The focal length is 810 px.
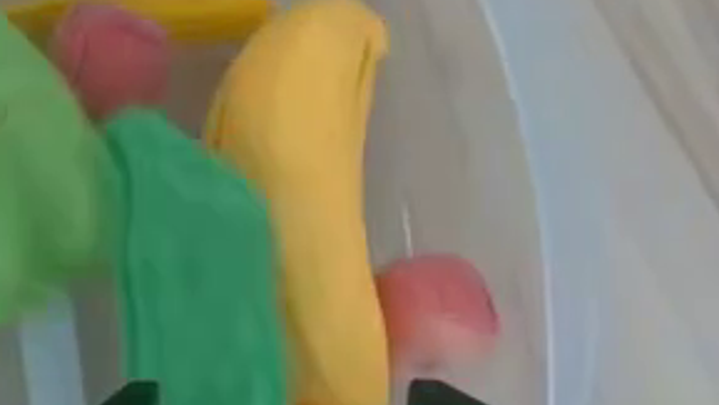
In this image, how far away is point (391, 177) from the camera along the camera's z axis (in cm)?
21.1

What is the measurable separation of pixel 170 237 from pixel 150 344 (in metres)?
0.02

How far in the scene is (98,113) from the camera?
0.524 feet

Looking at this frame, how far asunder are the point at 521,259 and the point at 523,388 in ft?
0.11

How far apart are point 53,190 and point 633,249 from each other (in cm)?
15.4

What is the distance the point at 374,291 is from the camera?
0.17 meters

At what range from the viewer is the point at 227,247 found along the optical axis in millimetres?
138

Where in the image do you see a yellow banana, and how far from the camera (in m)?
[319, 195], 0.168 m

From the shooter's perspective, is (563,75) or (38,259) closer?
(38,259)

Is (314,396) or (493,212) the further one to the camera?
(493,212)

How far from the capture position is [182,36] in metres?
0.19

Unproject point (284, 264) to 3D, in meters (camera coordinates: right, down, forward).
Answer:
(-0.015, 0.012, 0.162)

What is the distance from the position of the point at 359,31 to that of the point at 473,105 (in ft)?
0.16

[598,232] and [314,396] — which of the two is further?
[598,232]

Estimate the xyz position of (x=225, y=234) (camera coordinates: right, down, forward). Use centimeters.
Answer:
(-2.3, 0.6, 13.9)

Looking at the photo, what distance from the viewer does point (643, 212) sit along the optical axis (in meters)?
0.23

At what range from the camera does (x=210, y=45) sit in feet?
0.65

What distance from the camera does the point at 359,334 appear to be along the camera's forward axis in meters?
0.17
